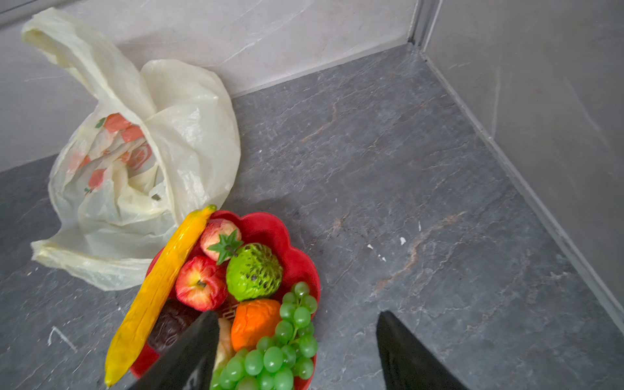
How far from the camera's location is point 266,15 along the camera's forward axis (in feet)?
1.37

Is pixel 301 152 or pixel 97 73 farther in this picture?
pixel 301 152

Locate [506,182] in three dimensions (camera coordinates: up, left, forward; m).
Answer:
(0.018, -0.314, 0.329)

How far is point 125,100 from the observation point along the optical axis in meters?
0.28

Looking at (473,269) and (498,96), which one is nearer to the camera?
(473,269)

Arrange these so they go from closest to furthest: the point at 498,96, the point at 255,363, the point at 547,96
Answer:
the point at 255,363 < the point at 547,96 < the point at 498,96

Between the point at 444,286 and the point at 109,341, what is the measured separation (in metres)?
0.49

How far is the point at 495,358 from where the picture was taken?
9.95 inches

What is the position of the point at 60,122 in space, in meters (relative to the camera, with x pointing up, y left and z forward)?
(0.154, 0.540, 0.495)

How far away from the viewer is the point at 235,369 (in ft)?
0.67

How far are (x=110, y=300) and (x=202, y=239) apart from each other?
0.22m

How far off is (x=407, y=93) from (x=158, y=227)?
53.0 cm

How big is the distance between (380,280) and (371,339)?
0.225 feet

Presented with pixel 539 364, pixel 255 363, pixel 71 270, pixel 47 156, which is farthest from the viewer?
pixel 47 156

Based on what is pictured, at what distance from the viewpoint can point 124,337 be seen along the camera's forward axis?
9.09 inches

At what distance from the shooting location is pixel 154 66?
39.7 cm

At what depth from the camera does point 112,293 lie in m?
0.36

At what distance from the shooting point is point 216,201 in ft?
1.16

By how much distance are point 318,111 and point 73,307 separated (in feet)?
1.77

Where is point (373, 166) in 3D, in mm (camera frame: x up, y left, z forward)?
(46, -129, 377)

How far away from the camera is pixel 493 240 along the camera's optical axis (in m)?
0.30

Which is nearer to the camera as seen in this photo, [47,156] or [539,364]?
[539,364]

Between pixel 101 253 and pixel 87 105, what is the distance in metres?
0.33
